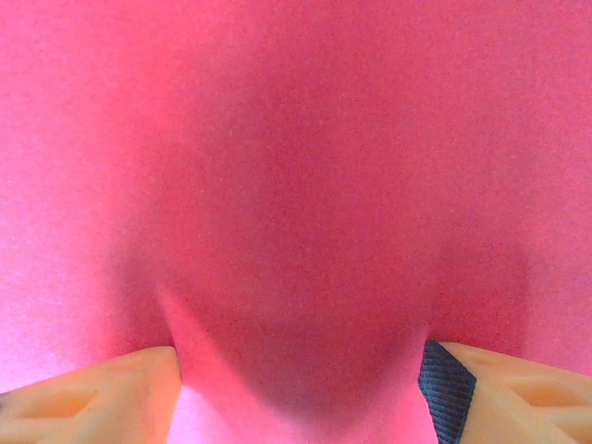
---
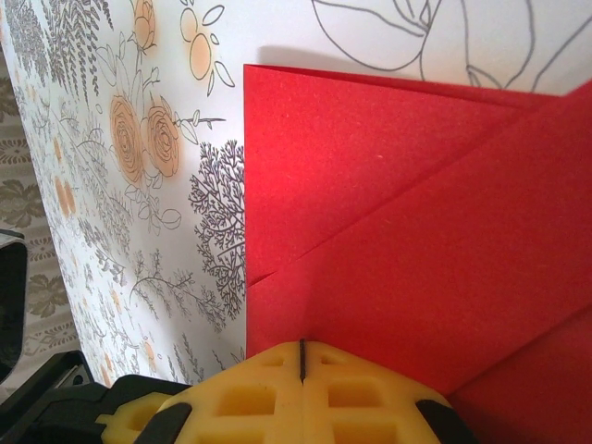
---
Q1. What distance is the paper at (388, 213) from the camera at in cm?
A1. 6.5cm

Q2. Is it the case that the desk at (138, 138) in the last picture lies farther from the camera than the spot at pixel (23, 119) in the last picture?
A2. no

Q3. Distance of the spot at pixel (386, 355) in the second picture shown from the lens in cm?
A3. 7.3cm

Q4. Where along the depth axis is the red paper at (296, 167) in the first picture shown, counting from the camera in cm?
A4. 7.5cm

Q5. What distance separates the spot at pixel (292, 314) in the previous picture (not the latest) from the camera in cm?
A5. 8.7cm

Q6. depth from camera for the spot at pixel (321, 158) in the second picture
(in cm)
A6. 7.3cm

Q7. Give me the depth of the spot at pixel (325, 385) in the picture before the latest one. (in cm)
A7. 9.4cm

